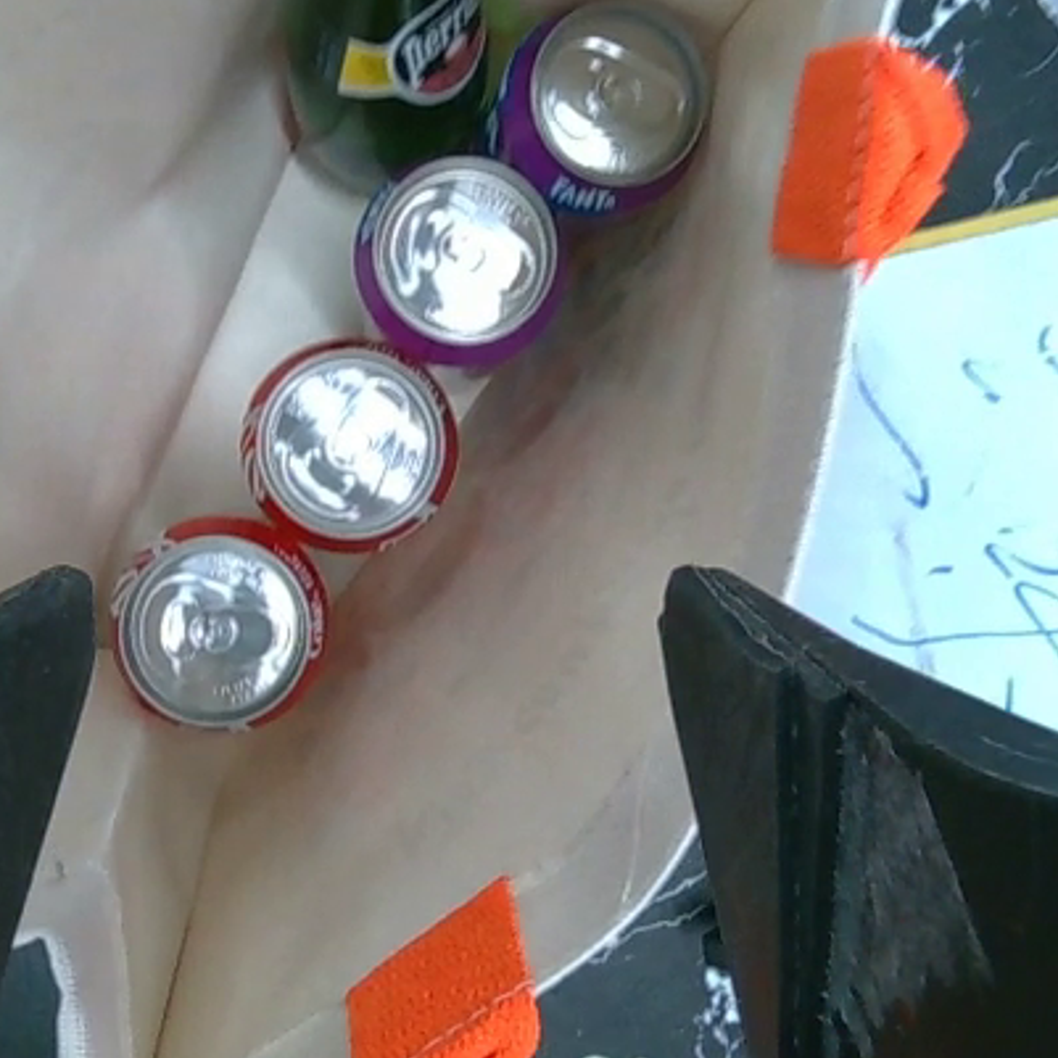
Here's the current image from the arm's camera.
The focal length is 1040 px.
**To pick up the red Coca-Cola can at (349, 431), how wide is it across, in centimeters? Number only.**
6.4

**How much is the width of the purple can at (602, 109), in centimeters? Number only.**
6.3

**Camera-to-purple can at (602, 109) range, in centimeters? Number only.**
31.2

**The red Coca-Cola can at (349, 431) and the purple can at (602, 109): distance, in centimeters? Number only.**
12.3

